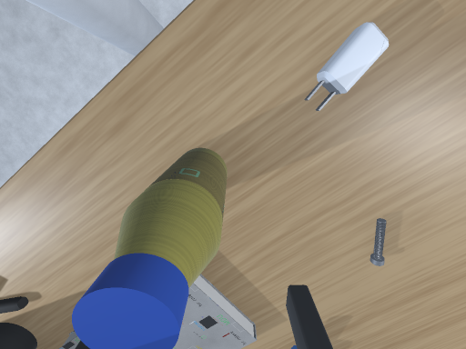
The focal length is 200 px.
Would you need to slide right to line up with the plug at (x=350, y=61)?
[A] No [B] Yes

B

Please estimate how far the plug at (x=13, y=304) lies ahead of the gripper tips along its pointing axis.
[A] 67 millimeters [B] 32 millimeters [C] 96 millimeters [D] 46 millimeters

C

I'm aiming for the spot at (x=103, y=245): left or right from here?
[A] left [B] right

A

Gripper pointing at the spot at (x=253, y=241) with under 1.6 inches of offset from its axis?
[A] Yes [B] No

B

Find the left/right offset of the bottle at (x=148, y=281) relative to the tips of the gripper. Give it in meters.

Left by 0.013 meters.

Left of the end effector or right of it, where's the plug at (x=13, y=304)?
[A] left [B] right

A

